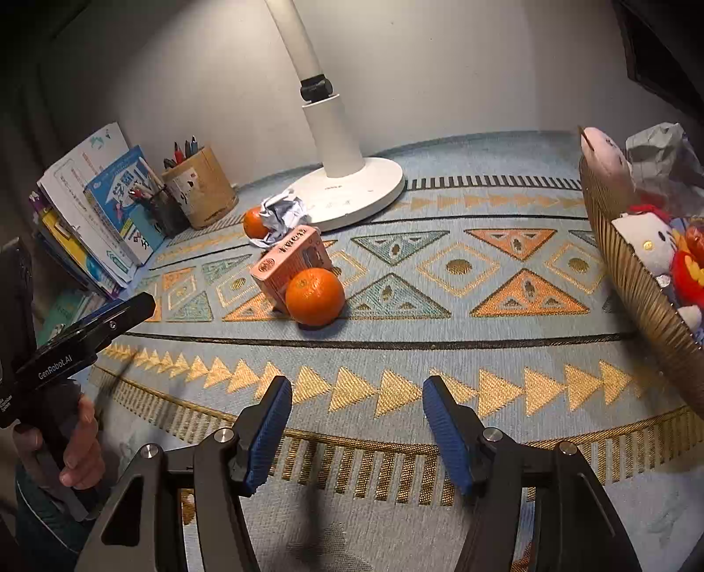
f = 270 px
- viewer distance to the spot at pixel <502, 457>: 6 centimeters
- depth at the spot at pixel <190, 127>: 32 centimeters
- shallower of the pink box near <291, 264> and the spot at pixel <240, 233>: The pink box near <291, 264>
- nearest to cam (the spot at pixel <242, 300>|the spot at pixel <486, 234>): The spot at pixel <486, 234>
